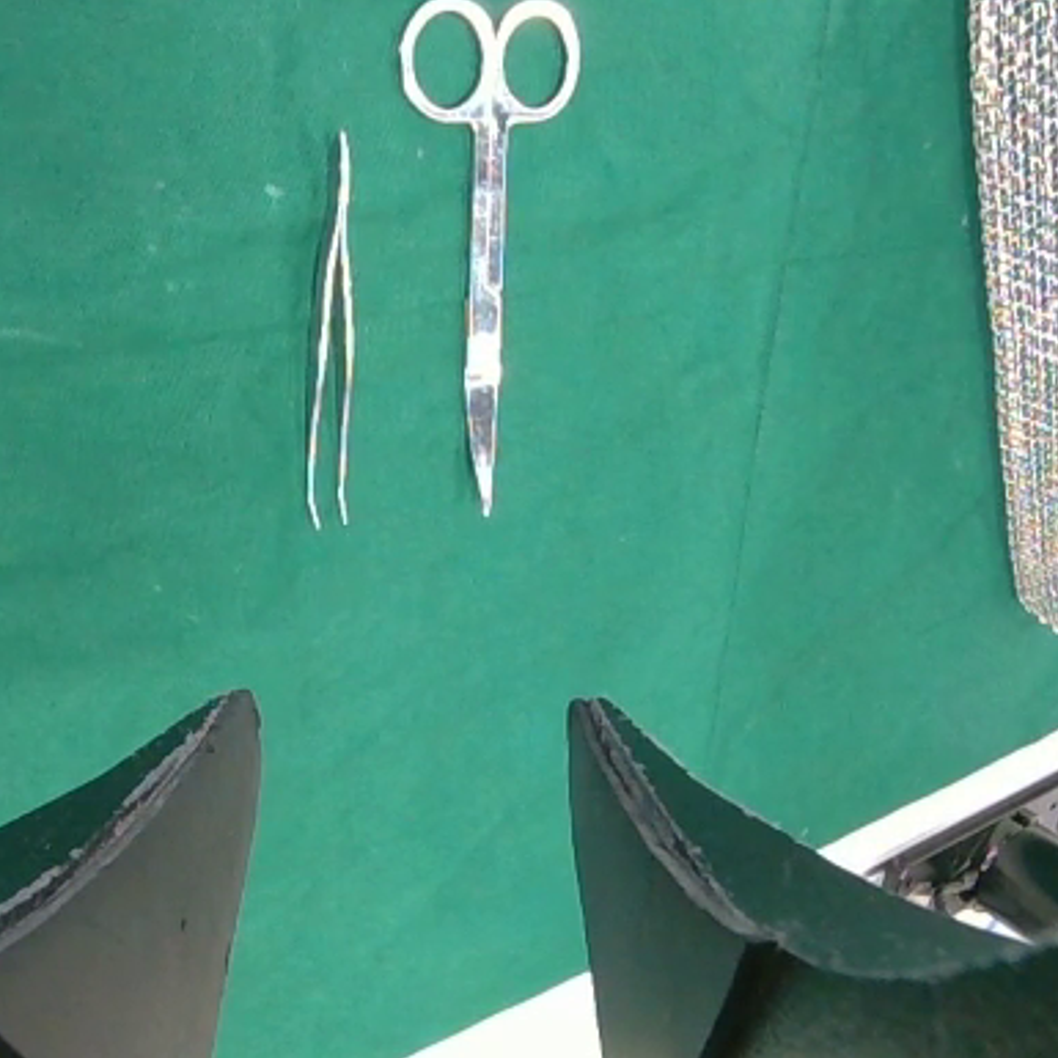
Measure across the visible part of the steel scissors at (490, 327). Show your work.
Actual size ≈ 13.0 cm
Endpoints: (490, 20), (490, 509)
Apparent size = 509 - 20 = 489 px
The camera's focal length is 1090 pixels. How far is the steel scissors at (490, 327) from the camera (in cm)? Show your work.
Distance = focal length · actual size / apparent size = 1090 · 13.0 / 489 = 29.0 cm
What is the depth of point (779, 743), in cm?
47.1
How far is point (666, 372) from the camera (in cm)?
34.4
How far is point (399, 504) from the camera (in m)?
0.310
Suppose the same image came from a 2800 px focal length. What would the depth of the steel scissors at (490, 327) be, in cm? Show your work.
Distance = focal length · actual size / apparent size = 2800 · 13.0 / 489 = 74.4 cm
